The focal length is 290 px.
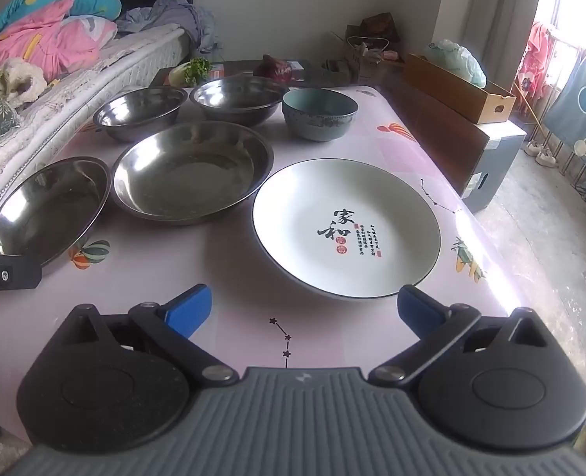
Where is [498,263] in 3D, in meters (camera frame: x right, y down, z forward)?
(0.245, 0.035, 0.288)

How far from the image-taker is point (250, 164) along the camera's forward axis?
1.142 ft

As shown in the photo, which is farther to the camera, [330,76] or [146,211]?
[330,76]

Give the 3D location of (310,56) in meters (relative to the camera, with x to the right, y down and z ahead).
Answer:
(0.108, -1.235, 1.726)

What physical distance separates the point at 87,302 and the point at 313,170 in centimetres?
27.7

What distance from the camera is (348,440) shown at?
1.59 inches

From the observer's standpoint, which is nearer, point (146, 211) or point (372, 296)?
point (372, 296)

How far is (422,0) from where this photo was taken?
1103 mm

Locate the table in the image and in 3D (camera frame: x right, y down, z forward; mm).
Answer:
(338, 333), at (36, 77, 226)

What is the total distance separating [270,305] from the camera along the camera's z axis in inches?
9.43

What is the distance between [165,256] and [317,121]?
0.846 feet

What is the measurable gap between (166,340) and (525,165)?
2.25 meters

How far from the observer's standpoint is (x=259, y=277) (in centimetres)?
25.8

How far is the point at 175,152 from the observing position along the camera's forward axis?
37.0 centimetres

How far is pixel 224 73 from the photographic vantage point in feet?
2.58

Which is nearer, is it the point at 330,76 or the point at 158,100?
the point at 158,100

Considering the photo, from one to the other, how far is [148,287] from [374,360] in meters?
0.20

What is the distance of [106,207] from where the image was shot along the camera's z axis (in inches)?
11.86

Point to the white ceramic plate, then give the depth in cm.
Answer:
(346,227), 29.6 cm
